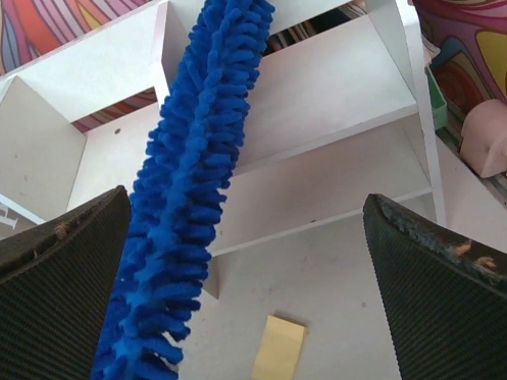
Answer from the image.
After a 12 inches push forward along its pointing axis, is the end effector still shy of the bookshelf near x=339, y=125?
1) No
2) Yes
1)
How far the fingers are from the yellow notepad near x=277, y=357?
1) 59 inches
2) 112 inches
3) 31 inches
4) 16 inches
4)
Whether the bookshelf near x=339, y=125 is to the gripper's right.
1) No
2) Yes
2)
